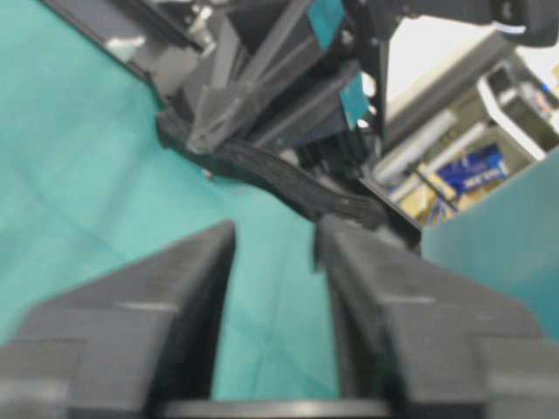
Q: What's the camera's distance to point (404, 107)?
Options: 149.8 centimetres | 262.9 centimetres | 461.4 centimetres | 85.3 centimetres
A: 262.9 centimetres
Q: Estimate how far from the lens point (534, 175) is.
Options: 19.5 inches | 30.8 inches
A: 30.8 inches
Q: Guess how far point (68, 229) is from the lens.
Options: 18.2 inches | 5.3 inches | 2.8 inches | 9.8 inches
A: 18.2 inches
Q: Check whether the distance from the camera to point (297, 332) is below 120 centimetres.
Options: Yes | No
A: Yes
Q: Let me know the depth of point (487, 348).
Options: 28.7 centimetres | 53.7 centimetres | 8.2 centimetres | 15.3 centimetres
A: 8.2 centimetres
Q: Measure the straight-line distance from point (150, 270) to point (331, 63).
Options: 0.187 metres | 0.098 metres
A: 0.187 metres
